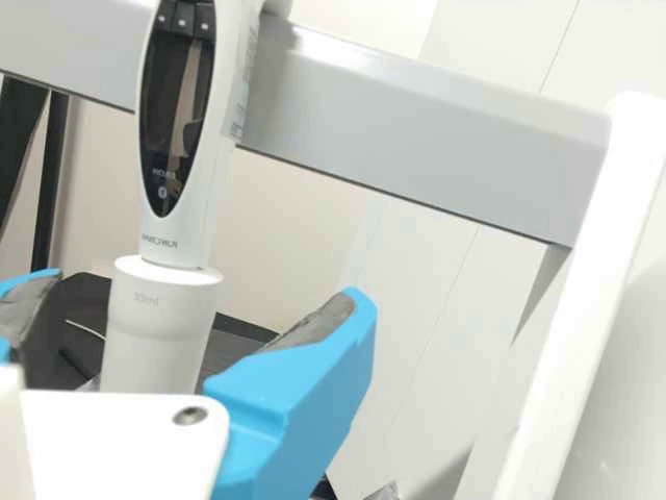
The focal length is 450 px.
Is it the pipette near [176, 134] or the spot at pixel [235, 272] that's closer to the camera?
The pipette near [176, 134]

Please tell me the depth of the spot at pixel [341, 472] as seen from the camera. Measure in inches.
About 16.2 in

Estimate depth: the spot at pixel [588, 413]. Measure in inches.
About 9.2 in

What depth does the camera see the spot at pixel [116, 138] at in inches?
About 43.4 in

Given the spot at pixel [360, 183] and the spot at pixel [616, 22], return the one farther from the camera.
The spot at pixel [616, 22]

